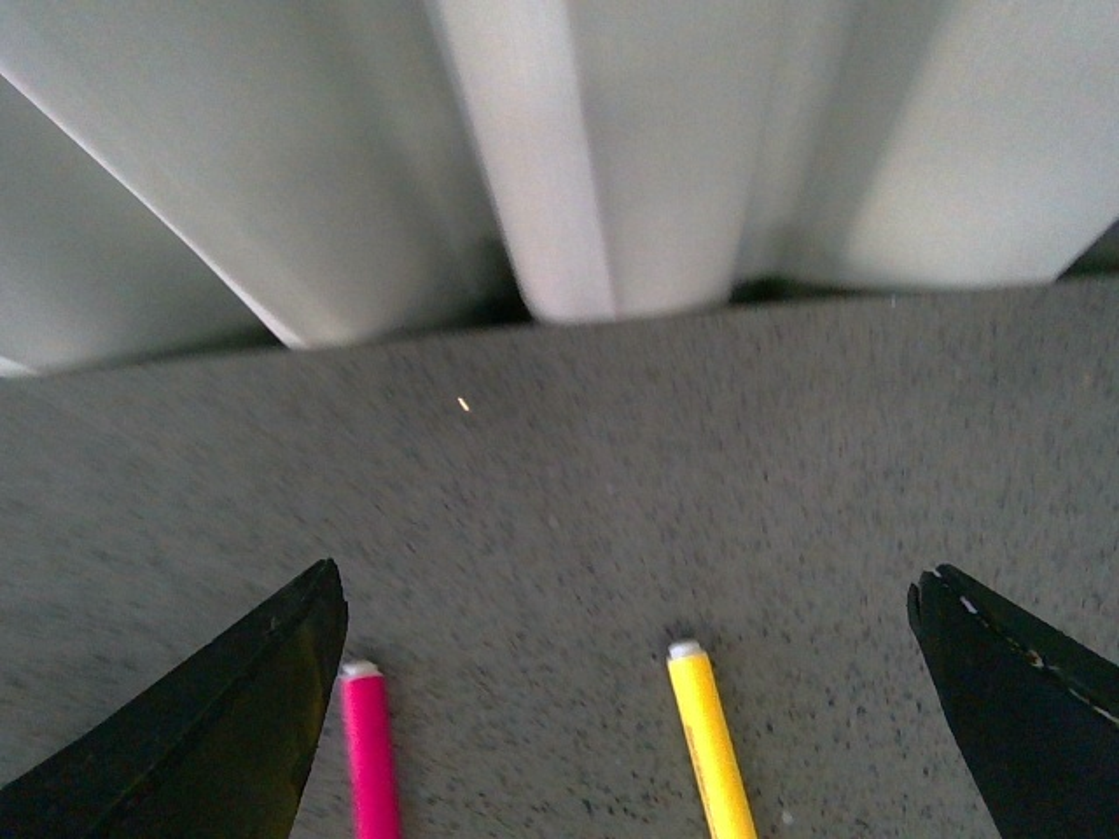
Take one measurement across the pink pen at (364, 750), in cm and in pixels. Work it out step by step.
Actual span ≈ 1.8 cm
Edge pixels: (347, 752), (392, 748)
Span in the image = √((392 - 347)² + (752 - 748)²) = 45 px
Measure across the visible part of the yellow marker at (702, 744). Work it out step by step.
Actual span ≈ 1.6 cm
Edge pixels: (688, 748), (730, 737)
Span in the image = √((730 - 688)² + (748 - 737)²) = 43 px
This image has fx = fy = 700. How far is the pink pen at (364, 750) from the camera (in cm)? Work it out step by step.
Distance from the camera = focal length · actual span / span in the image = 700 · 1.8 / 45 = 28.0 cm
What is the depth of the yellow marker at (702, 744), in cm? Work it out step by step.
Distance from the camera = focal length · actual span / span in the image = 700 · 1.6 / 43 = 26.0 cm
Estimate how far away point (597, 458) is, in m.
0.311
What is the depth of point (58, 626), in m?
0.316
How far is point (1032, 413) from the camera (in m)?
0.293
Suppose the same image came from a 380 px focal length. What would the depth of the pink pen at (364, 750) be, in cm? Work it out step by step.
Distance from the camera = focal length · actual span / span in the image = 380 · 1.8 / 45 = 15.2 cm
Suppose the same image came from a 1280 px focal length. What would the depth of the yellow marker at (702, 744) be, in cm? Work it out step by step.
Distance from the camera = focal length · actual span / span in the image = 1280 · 1.6 / 43 = 47.6 cm
